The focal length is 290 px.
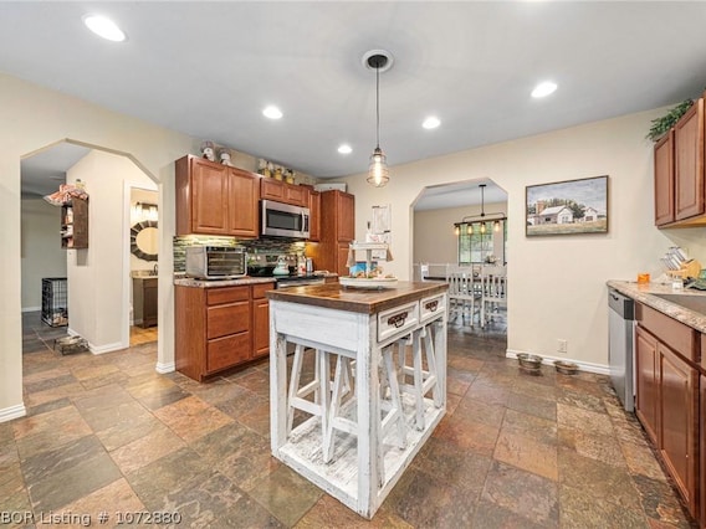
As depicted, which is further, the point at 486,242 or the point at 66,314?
the point at 486,242

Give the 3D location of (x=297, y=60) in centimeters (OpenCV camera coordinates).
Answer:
(-36, -136, 197)

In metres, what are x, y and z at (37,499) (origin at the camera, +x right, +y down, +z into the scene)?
(-1.50, 1.12, 1.43)

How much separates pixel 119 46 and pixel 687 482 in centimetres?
369

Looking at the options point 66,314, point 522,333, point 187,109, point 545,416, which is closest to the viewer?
point 545,416

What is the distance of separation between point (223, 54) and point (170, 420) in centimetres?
252

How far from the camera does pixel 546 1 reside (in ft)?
4.85

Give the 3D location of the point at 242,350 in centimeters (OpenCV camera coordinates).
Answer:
(-113, 89, 305)

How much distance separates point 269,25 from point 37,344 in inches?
191

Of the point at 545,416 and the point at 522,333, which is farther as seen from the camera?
the point at 522,333

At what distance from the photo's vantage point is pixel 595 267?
2.84 m

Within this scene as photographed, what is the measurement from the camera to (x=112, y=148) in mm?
2670

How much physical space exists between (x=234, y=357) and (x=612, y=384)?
136 inches

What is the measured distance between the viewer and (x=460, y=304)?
17.2 ft

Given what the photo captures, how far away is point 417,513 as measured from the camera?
1.31 metres

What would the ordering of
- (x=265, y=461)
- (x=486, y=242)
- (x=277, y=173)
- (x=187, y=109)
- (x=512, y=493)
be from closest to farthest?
(x=512, y=493) < (x=265, y=461) < (x=187, y=109) < (x=277, y=173) < (x=486, y=242)

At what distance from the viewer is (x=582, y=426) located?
6.36 ft

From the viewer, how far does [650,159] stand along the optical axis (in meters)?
2.58

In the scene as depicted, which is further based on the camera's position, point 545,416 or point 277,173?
point 277,173

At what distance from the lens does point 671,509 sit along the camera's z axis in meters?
1.29

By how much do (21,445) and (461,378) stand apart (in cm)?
321

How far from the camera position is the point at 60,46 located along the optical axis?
1.86 metres

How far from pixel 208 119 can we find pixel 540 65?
2787mm
